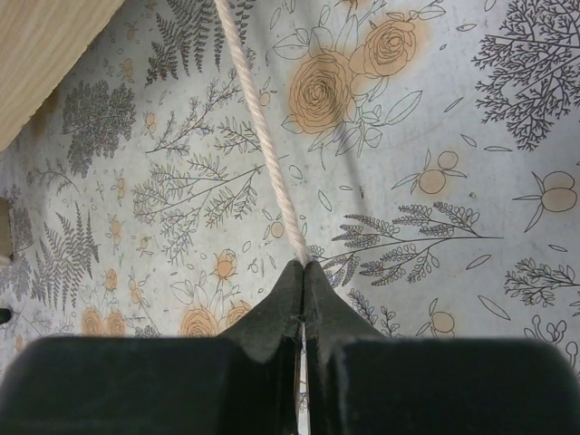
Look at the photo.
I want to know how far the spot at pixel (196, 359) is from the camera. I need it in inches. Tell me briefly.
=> About 1.3in.
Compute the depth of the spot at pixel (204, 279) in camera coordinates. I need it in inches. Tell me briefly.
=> Close to 10.1in.
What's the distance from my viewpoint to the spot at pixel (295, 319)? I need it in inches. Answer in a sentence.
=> The spot at pixel (295, 319) sits about 3.5in away.
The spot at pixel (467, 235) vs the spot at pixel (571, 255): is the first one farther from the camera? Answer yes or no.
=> yes
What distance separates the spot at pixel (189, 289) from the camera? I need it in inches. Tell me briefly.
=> About 10.5in from the camera.
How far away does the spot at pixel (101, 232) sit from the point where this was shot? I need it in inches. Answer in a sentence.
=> Its depth is about 13.4in.
